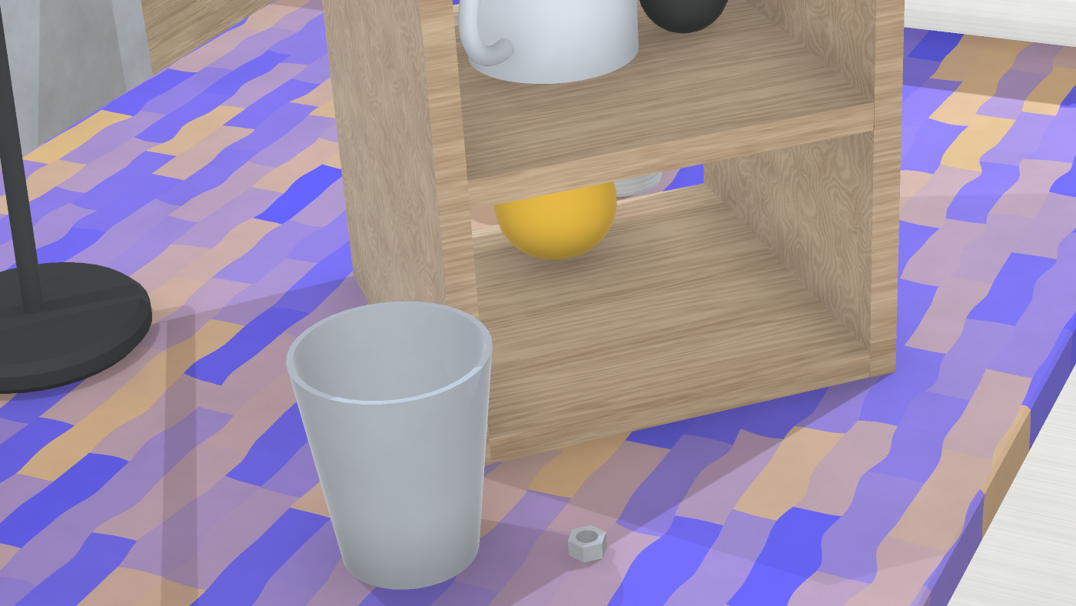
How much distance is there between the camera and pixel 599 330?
1.121m

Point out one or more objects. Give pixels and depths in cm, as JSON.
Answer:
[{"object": "cup", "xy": [398, 448], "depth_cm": 90.2}]

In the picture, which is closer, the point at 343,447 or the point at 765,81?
the point at 343,447

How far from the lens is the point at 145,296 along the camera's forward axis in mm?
1186

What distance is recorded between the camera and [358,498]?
0.923 m

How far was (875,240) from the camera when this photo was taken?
3.451 feet

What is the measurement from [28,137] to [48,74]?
5.7cm

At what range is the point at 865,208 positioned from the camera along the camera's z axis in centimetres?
105.1

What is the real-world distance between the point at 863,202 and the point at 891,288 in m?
0.049

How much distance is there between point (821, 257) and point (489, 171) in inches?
9.07

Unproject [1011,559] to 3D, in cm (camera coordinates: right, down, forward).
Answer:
(38.2, 20.7, 168.9)

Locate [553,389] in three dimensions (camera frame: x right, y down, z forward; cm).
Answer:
(0.8, 4.4, 106.9)

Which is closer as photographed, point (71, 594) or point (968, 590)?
point (71, 594)

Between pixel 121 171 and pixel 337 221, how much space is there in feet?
0.581

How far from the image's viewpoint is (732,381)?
106.6cm

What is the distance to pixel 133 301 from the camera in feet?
3.856

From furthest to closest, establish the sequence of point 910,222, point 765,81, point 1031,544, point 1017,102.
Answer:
point 1031,544 > point 1017,102 > point 910,222 > point 765,81

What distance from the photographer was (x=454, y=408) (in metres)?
0.903
